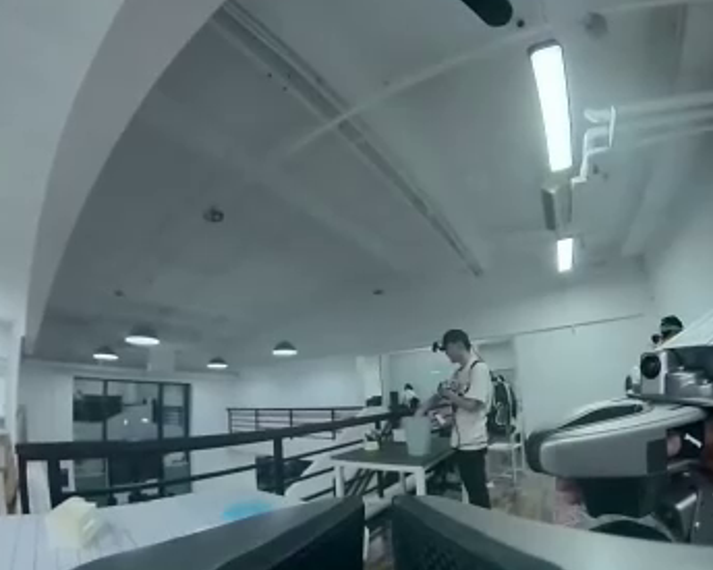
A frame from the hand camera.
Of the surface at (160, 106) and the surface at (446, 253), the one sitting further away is the surface at (446, 253).
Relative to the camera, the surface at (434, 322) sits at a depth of 6.15 m.
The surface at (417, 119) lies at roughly 2.62 m from the camera.
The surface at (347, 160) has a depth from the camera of 3.19 m.
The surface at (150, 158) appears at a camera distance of 2.80 m.
